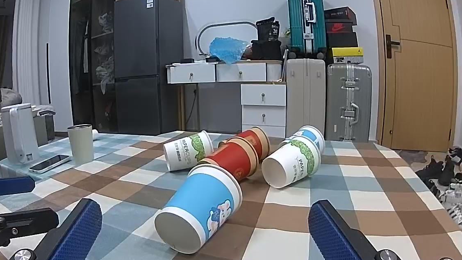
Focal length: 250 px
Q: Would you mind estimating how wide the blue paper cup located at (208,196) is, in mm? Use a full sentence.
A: The real width of the blue paper cup located at (208,196) is roughly 57 millimetres.
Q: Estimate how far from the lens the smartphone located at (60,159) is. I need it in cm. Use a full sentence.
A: The smartphone located at (60,159) lies at roughly 80.0 centimetres from the camera.
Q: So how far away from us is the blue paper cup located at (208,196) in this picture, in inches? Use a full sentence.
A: Seen from the camera, the blue paper cup located at (208,196) lies at a depth of 9.7 inches.
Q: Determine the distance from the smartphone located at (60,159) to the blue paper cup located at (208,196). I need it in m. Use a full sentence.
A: Taking depth into account, the smartphone located at (60,159) and the blue paper cup located at (208,196) are 0.764 metres apart.
